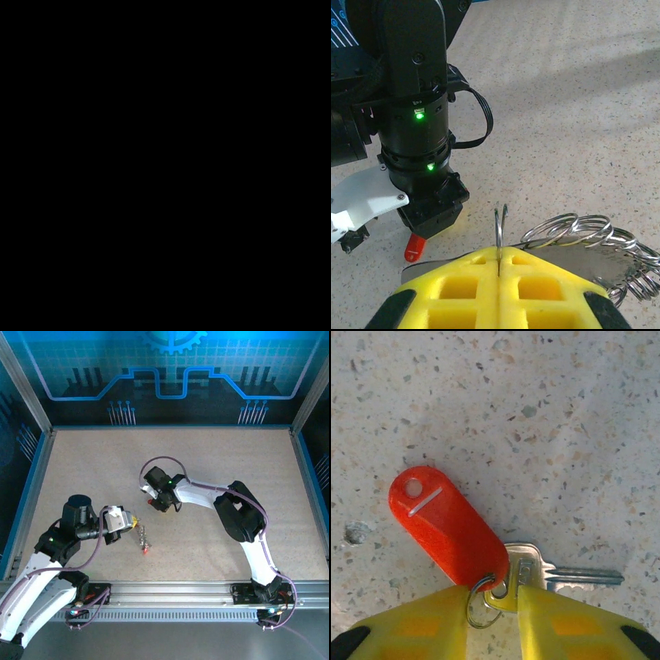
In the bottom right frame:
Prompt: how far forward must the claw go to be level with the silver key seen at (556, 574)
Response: 0.8 cm more.

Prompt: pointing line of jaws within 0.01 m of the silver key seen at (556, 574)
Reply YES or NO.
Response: NO

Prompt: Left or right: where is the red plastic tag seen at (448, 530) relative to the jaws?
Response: The red plastic tag seen at (448, 530)? left.

